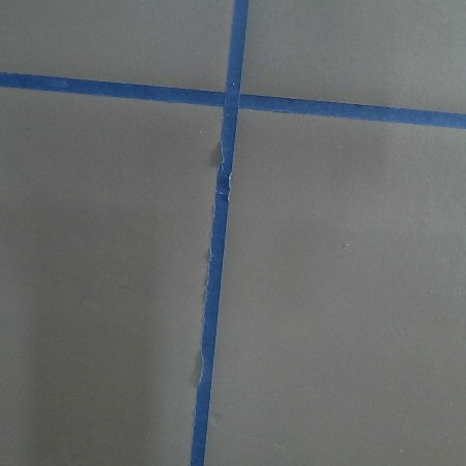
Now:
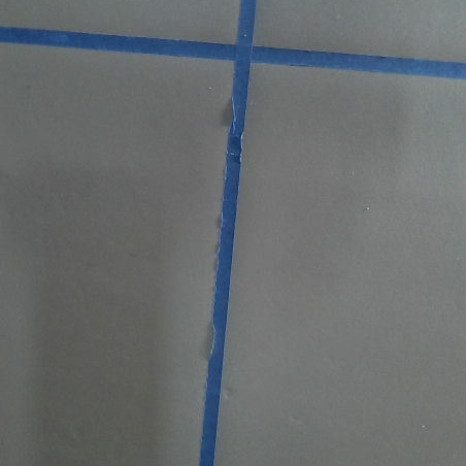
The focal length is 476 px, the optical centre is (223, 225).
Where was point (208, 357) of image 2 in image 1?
[197, 385]
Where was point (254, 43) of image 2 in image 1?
[241, 91]
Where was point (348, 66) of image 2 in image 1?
[329, 113]
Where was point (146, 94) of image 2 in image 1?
[141, 137]
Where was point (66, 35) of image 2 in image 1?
[66, 81]
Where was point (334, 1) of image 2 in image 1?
[315, 54]
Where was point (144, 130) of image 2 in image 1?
[138, 170]
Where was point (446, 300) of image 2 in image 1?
[421, 331]
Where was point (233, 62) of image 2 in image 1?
[222, 108]
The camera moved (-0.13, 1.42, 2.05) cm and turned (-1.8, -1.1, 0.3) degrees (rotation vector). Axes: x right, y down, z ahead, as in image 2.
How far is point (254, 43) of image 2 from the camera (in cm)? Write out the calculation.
In image 1: (241, 91)
Lens distortion: small
With the camera's turn undone = (241, 91) rotated by (1.8, 1.1, -0.3) degrees = (250, 74)
Parallax in y = 74 - 43 = 31 px
Pixels from centre = 74 - 225 = -151 px
Depth = (focal length · move down - pixels from centre · move ahead) / parallax = (476 · 1.42 - (-151) · 2.05) / 31 = (675.92 - (-309.55)) / 31 = 985.47 / 31 = 31.8 cm
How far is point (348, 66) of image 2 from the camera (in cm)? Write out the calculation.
In image 1: (329, 113)
Lens distortion: small
With the camera's turn undone = (329, 113) rotated by (1.8, 1.1, -0.3) degrees = (339, 96)
Parallax in y = 96 - 66 = 30 px
Pixels from centre = 96 - 225 = -129 px
Depth = (focal length · move down - pixels from centre · move ahead) / parallax = (476 · 1.42 - (-129) · 2.05) / 30 = (675.92 - (-264.45)) / 30 = 940.37 / 30 = 31.3 cm
